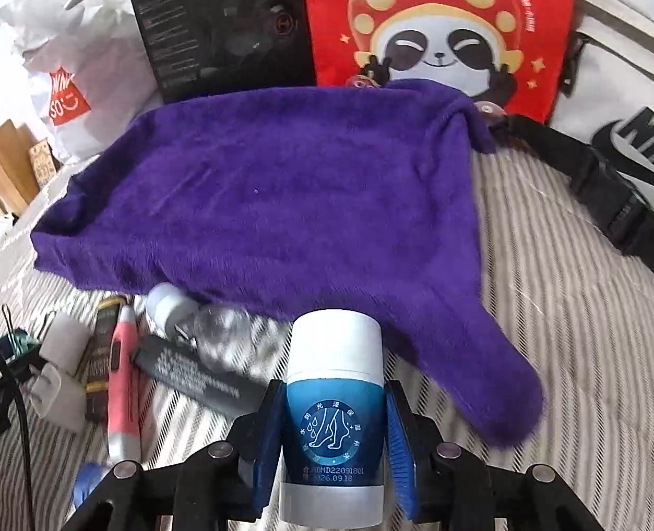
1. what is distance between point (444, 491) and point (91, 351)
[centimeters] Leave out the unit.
19
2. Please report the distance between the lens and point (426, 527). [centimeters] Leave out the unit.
9
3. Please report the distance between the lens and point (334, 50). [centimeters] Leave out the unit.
25
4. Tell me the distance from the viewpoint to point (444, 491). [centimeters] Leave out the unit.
6
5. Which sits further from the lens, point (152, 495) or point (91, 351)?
point (91, 351)
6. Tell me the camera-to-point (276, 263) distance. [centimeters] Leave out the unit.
13
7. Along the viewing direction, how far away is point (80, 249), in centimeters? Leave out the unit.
16
